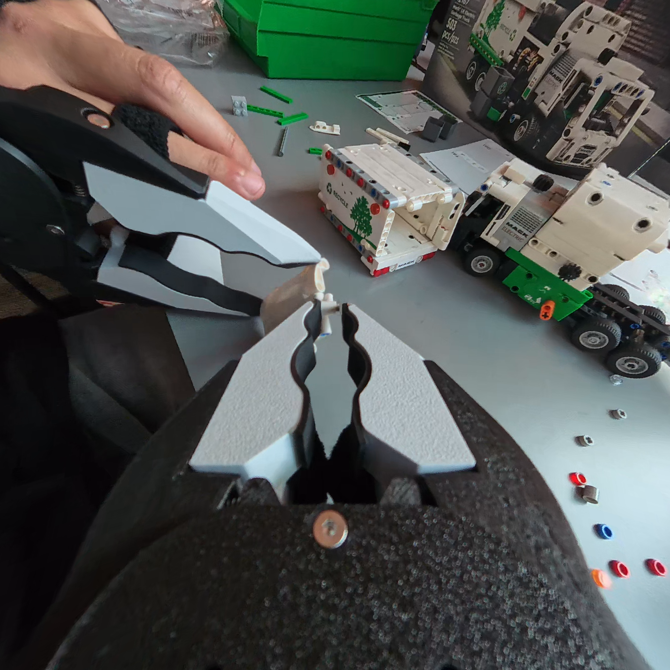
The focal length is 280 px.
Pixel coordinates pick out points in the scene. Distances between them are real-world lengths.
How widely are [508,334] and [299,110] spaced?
0.387 meters

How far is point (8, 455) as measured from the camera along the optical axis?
18.9 cm

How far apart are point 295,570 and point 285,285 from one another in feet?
0.467

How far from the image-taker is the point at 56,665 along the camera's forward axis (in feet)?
0.122

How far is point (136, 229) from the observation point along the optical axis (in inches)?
4.92

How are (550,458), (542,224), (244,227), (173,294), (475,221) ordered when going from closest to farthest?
(244,227)
(173,294)
(550,458)
(542,224)
(475,221)

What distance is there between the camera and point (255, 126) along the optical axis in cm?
33.6

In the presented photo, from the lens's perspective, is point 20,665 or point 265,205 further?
point 265,205

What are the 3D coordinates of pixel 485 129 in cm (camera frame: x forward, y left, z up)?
(45.2, -24.2, 32.9)

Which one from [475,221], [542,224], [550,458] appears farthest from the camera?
[475,221]

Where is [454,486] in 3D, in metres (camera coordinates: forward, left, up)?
(0.060, -0.025, -0.032)

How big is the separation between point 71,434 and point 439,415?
0.296m

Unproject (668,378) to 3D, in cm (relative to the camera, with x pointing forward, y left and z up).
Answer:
(24.8, -29.4, -3.8)

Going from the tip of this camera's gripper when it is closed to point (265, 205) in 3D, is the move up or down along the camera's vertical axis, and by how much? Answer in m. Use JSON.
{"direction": "up", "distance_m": 0.108}

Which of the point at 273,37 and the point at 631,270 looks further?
the point at 273,37

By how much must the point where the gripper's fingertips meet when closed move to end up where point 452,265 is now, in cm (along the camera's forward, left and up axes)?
(12.1, -11.4, 5.2)

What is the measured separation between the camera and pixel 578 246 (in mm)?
203

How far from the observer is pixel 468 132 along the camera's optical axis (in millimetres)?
450

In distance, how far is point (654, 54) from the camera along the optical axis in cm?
30.1

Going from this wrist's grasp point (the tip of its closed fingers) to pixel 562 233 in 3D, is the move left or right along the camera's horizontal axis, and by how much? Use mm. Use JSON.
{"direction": "right", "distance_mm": 167}

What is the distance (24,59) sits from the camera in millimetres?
104

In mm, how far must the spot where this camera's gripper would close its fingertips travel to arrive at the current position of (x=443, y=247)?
150

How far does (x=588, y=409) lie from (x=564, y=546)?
0.738 feet

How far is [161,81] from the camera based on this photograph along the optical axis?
0.109 metres

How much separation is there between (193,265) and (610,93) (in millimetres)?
511

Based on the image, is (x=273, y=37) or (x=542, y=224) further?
(x=273, y=37)

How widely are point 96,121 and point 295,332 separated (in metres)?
0.101
